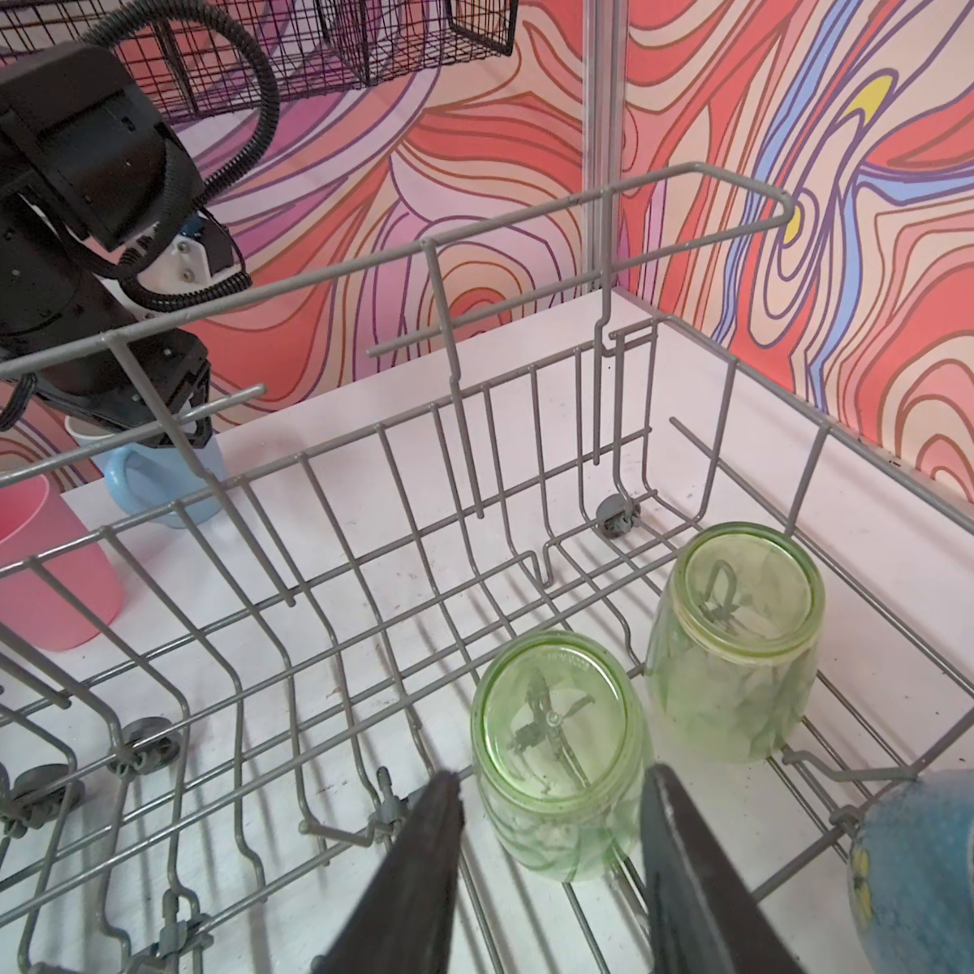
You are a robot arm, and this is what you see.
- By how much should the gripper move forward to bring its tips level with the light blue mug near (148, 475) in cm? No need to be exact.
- ~30 centimeters.
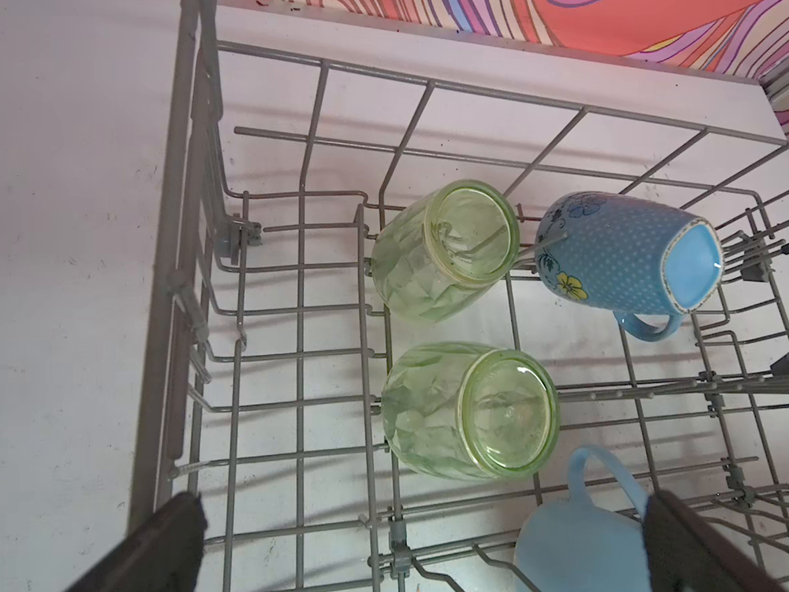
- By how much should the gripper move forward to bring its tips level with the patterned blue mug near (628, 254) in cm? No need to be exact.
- ~19 centimeters.
